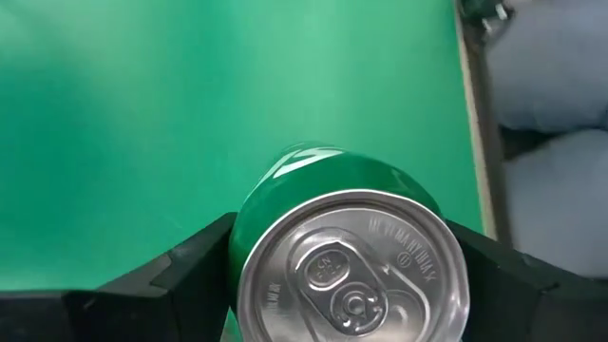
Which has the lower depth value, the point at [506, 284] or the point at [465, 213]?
point at [506, 284]

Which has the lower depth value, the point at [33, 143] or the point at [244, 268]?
point at [244, 268]

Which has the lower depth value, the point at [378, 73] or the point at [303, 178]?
point at [303, 178]

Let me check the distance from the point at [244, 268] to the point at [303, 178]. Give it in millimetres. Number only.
24

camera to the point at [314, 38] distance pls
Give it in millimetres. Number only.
303

